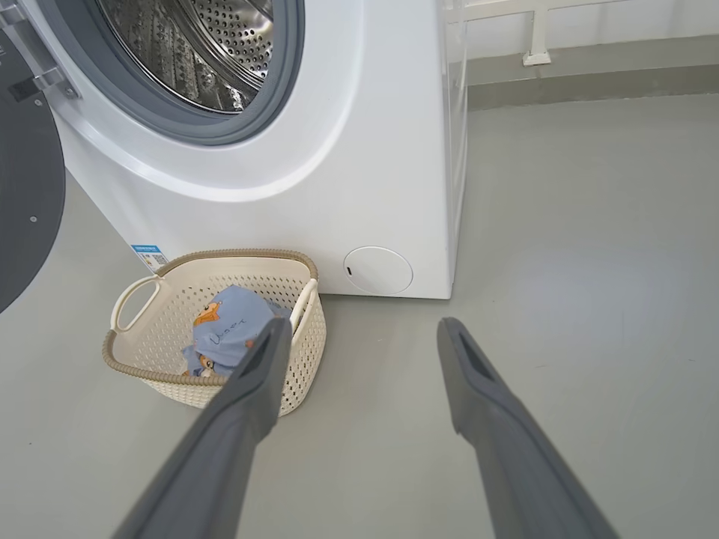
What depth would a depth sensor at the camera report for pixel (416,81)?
35.3 centimeters
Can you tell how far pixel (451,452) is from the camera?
43.6 centimeters
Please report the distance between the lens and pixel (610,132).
87.3 centimeters
